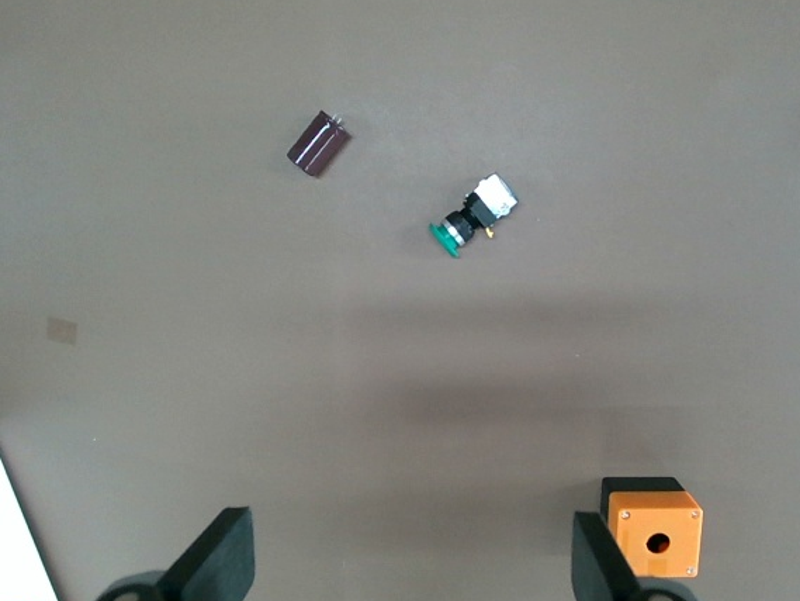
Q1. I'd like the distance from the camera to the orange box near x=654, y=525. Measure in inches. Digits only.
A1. 19.5

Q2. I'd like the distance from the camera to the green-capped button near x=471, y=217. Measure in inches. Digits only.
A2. 19.1

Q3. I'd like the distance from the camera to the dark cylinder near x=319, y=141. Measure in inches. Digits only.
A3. 18.7

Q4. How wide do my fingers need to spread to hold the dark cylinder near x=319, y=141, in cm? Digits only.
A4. 3.2

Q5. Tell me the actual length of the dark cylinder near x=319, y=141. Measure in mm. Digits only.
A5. 54

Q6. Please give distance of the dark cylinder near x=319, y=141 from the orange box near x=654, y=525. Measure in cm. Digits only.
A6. 45.8

